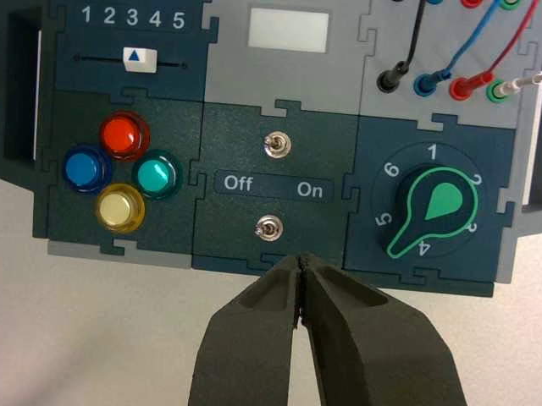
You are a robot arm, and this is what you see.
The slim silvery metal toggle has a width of 1.8 cm.
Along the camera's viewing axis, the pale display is 22.7 cm out.
